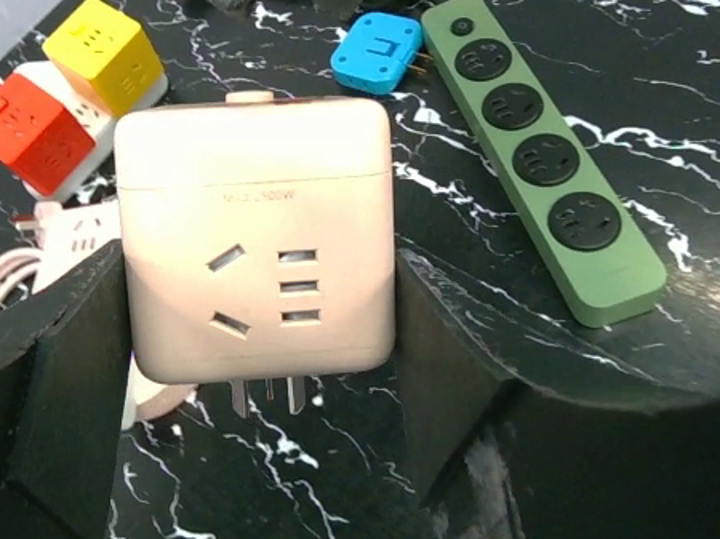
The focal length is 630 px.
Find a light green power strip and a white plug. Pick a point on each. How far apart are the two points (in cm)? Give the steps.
Light green power strip: at (607, 271), depth: about 32.1 cm
White plug: at (255, 199), depth: about 12.1 cm
Offset across the image: about 18.0 cm
Depth offset = 32.1 - 12.1 = 20.0 cm
Straight-line distance = sqrt(offset across the image^2 + depth offset^2) = sqrt(18.0^2 + 20.0^2) = 26.9 cm
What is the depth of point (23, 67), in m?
0.54
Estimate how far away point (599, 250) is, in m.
0.33
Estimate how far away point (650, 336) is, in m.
0.33
